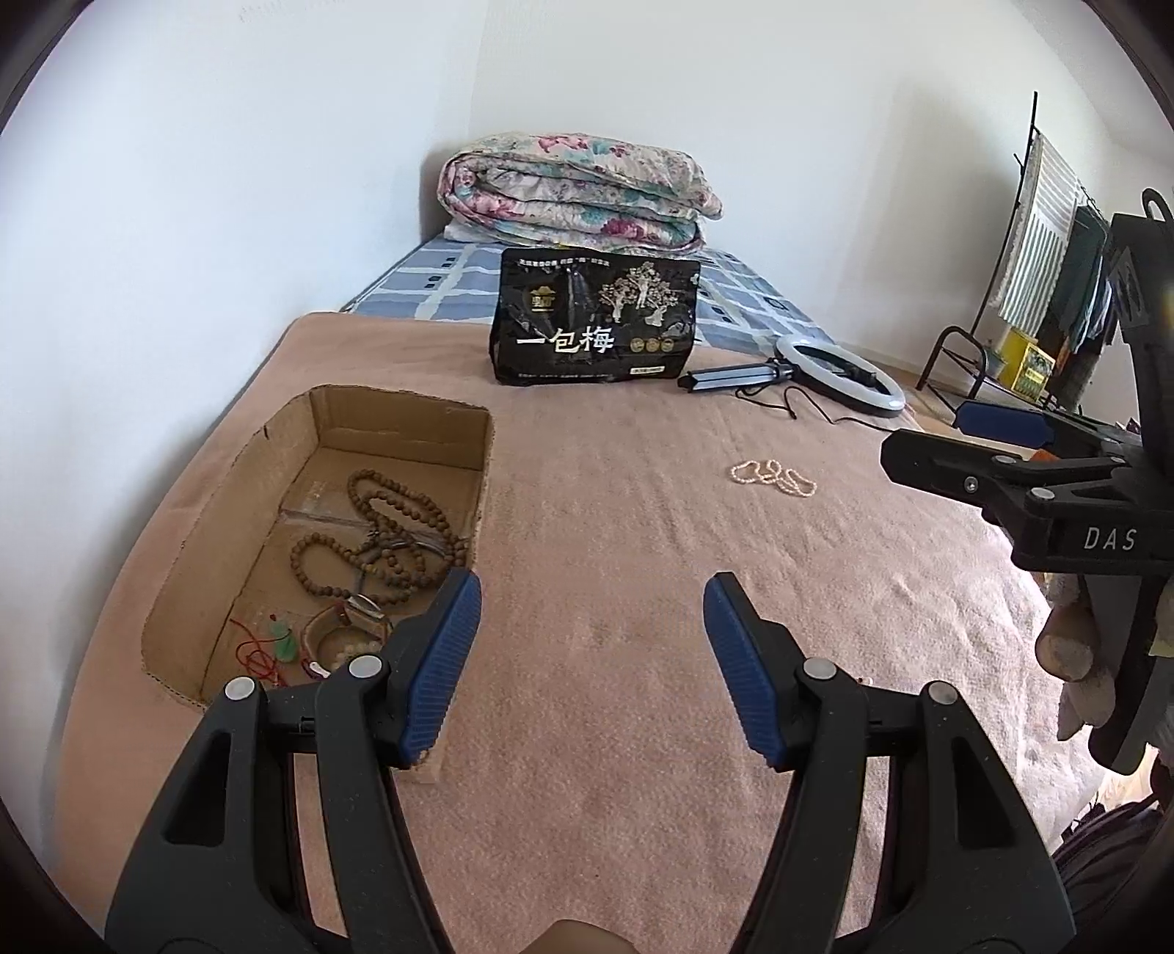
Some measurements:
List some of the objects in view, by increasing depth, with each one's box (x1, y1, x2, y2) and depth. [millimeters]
1. cardboard box: [142, 385, 492, 705]; 223 mm
2. brown bracelet: [301, 594, 393, 678]; 224 mm
3. brown bead necklace: [290, 469, 467, 606]; 279 mm
4. black snack bag: [489, 248, 700, 385]; 465 mm
5. white ring light: [776, 337, 905, 417]; 593 mm
6. folded floral quilt: [438, 132, 722, 255]; 1005 mm

